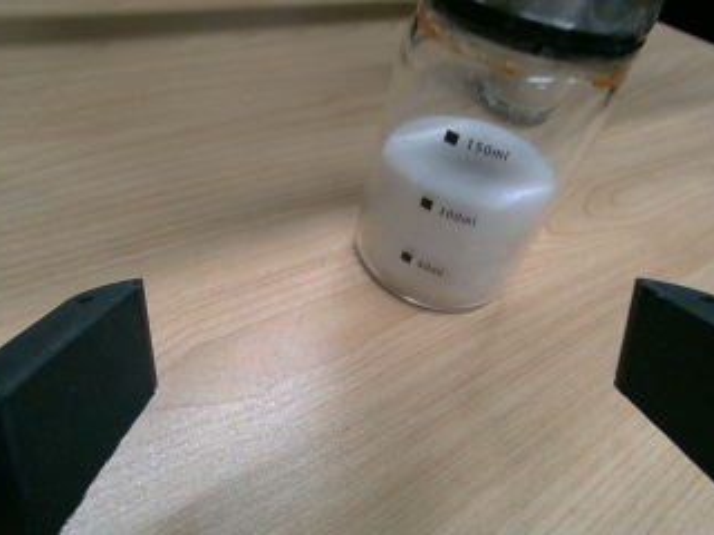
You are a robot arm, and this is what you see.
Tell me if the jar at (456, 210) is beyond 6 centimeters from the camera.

Yep

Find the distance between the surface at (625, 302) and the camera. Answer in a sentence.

The depth at the surface at (625, 302) is 15.3 centimeters.

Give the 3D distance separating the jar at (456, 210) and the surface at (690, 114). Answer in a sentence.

In the real scene, the jar at (456, 210) and the surface at (690, 114) are separated by 28.5 centimeters, point to point.

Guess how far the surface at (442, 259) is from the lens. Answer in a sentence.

The z-distance from the camera to the surface at (442, 259) is 11.8 centimeters.

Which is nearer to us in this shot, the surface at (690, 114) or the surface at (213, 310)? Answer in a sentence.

Between the surface at (690, 114) and the surface at (213, 310), the one that comes first in depth is the surface at (213, 310).

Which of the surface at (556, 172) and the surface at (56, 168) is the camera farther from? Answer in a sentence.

Depth comparison of the surface at (556, 172) and the surface at (56, 168): the farther is the surface at (56, 168).

